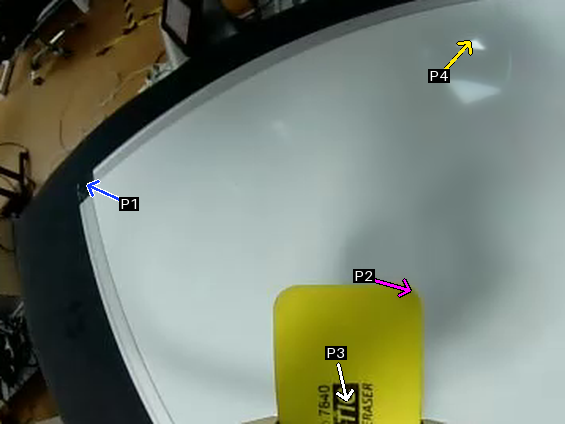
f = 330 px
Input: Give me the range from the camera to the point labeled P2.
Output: 0.089 m.
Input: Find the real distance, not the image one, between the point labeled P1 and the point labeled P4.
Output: 0.333 m.
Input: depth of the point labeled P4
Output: 0.211 m.
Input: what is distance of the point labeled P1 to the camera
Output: 0.262 m.
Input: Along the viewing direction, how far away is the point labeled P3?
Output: 0.083 m.
